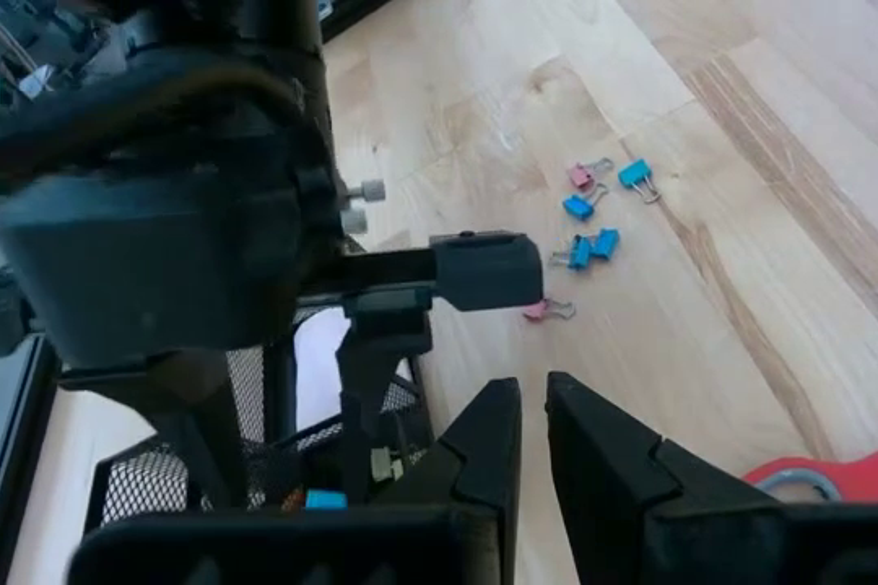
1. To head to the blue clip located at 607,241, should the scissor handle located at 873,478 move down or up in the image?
up
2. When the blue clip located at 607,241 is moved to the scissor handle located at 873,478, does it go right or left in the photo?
right
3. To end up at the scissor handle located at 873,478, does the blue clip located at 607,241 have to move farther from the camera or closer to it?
closer
